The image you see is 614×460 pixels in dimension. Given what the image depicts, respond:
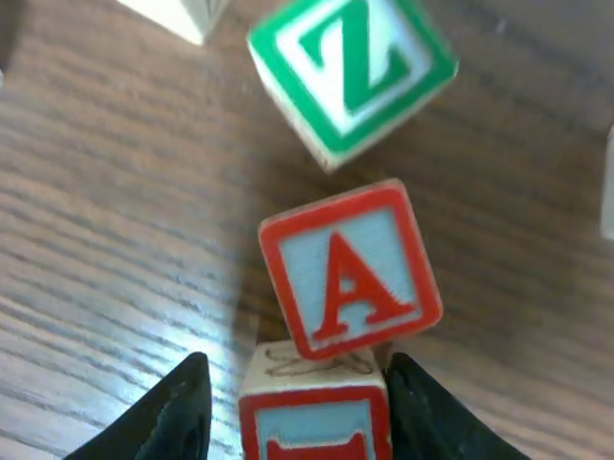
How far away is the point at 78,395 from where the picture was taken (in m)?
0.11

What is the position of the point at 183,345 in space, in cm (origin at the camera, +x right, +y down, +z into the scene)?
(-3.3, 3.1, 11.1)

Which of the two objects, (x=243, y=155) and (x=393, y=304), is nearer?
(x=393, y=304)

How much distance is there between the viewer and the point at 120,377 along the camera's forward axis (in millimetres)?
112

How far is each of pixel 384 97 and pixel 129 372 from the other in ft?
0.31

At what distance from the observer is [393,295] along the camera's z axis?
0.263 feet

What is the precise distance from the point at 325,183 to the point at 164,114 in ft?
0.15

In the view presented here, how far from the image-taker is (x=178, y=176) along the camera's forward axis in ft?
0.36

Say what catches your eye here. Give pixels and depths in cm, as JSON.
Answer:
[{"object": "red-framed cube", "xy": [314, 409], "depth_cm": 7.5}]

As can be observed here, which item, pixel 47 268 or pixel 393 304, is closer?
pixel 393 304

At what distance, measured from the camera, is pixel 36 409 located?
112 millimetres

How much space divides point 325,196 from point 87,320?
7.3cm

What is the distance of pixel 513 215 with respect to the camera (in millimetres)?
109

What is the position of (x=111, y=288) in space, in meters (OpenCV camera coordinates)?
(-0.053, 0.016, 0.111)

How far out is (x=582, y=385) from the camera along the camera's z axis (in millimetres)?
111

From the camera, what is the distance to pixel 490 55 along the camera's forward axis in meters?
0.11

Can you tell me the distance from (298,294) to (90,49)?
0.09 m
